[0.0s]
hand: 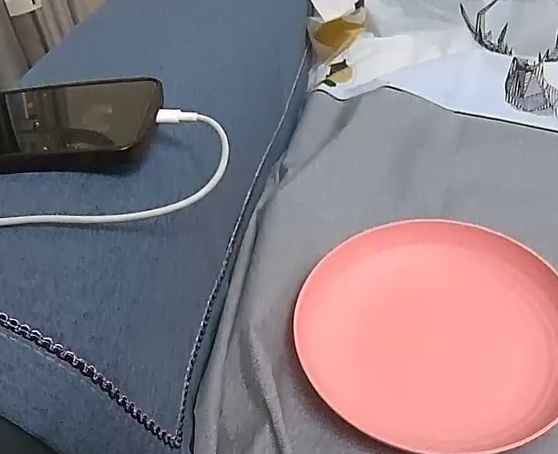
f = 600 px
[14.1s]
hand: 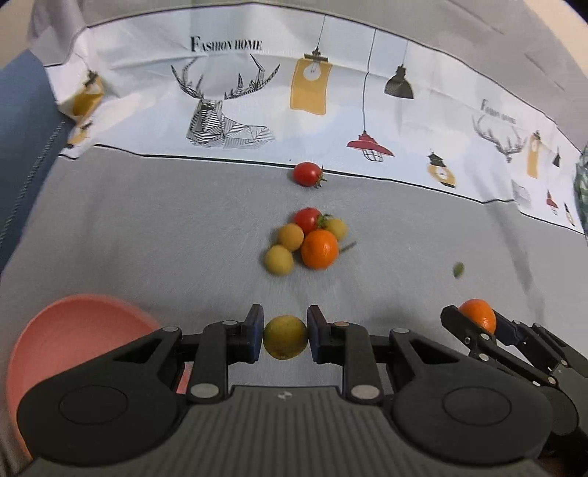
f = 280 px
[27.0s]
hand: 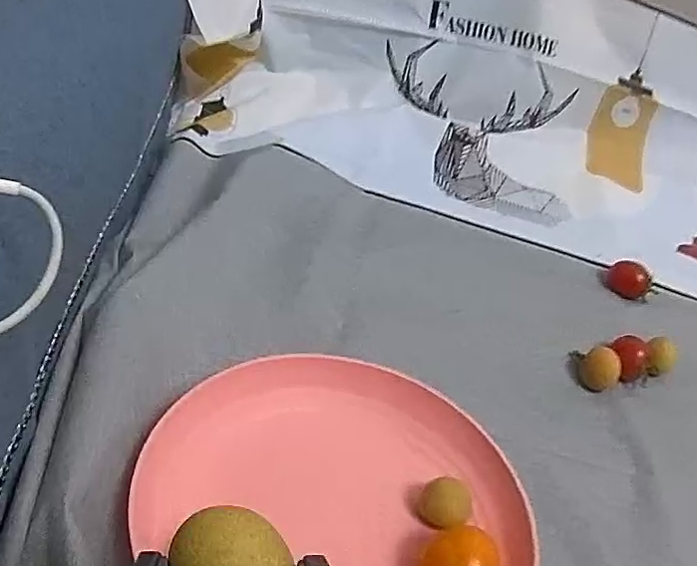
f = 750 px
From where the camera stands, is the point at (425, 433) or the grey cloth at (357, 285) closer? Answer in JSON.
{"result": "point at (425, 433)"}
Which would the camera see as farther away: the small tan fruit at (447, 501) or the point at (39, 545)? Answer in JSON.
{"result": "small tan fruit at (447, 501)"}
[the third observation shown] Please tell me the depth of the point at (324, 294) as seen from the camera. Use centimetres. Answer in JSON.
{"result_cm": 47.8}
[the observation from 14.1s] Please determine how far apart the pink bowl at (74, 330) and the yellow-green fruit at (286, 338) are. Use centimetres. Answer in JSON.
{"result_cm": 20.4}
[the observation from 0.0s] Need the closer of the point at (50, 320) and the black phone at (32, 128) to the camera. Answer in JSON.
{"result": "point at (50, 320)"}
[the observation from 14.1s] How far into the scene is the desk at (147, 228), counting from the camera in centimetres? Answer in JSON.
{"result_cm": 26.7}
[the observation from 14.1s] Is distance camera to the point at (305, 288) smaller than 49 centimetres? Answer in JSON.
{"result": true}
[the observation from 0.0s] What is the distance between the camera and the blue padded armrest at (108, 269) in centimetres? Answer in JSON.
{"result_cm": 29.0}
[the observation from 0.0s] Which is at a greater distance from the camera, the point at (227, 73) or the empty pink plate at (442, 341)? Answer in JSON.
{"result": "point at (227, 73)"}
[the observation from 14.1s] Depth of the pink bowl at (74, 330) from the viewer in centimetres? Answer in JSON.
{"result_cm": 18.3}
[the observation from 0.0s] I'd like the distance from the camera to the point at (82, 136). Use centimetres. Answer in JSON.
{"result_cm": 32.0}
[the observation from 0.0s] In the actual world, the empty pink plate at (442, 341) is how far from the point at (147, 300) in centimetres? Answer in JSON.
{"result_cm": 20.0}
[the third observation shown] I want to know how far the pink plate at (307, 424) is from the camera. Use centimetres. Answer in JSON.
{"result_cm": 38.5}
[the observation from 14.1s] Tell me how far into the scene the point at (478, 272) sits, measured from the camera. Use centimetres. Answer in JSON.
{"result_cm": 31.2}
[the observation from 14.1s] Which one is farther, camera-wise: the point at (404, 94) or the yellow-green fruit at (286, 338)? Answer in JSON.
{"result": "point at (404, 94)"}
